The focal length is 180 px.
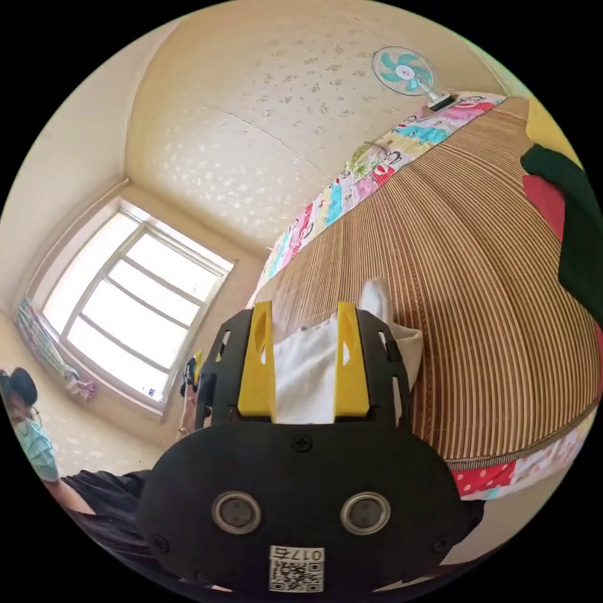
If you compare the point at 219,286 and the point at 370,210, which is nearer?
the point at 370,210

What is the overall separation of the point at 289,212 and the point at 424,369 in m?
1.857

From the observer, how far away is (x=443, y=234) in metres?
0.286

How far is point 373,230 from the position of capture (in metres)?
0.522

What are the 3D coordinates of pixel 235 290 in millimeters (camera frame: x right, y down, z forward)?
(-781, -192, 1992)

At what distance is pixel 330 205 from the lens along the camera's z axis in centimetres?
108.2

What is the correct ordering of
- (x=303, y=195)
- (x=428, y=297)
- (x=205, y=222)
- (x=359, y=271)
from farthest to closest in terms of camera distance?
(x=205, y=222) > (x=303, y=195) > (x=359, y=271) > (x=428, y=297)

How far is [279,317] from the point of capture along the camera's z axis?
803 millimetres

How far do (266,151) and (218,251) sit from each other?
132.3 cm

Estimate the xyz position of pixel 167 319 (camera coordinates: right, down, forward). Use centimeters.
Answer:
(-150.6, 14.1, 164.5)

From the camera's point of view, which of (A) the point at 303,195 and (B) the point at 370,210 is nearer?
(B) the point at 370,210

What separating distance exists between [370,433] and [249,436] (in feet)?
0.128

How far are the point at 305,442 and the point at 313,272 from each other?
719 mm

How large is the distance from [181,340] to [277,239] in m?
1.604

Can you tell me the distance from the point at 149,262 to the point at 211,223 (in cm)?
95.9

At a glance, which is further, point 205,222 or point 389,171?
point 205,222

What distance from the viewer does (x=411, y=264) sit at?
338 millimetres

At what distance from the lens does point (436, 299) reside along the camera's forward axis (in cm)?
25.5

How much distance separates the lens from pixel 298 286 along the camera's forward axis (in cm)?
79.8

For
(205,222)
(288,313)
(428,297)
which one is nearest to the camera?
(428,297)

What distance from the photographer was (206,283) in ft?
6.770

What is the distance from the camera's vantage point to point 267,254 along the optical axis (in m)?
2.245

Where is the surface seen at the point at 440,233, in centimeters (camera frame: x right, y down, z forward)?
(30.4, -16.0, 29.4)
